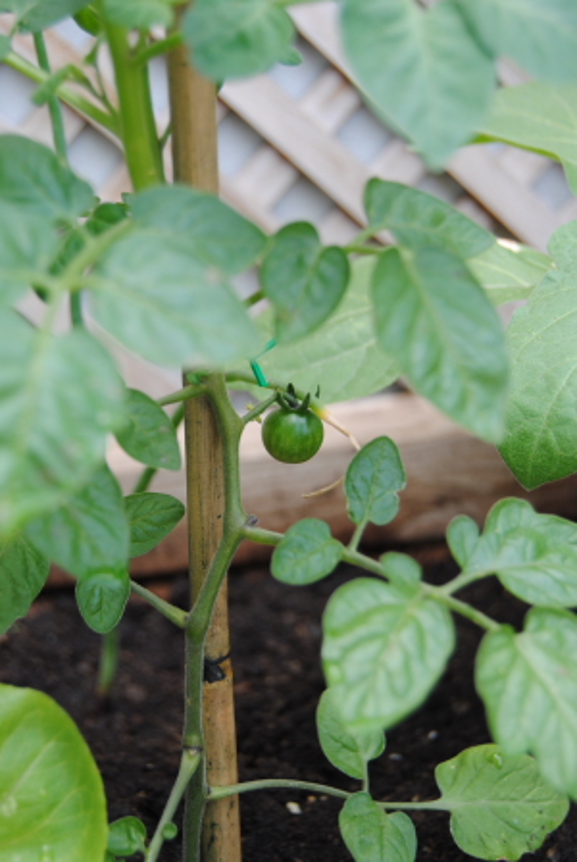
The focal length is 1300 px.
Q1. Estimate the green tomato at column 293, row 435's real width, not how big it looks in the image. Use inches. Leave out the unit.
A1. 0.8

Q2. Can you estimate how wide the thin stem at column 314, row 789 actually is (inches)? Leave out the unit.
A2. 0.1

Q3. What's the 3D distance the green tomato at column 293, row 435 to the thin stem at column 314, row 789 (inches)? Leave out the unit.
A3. 4.9

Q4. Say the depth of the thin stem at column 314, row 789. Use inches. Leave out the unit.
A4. 17.4

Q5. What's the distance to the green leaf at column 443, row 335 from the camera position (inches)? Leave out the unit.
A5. 12.2

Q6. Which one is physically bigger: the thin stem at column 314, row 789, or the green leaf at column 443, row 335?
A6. thin stem

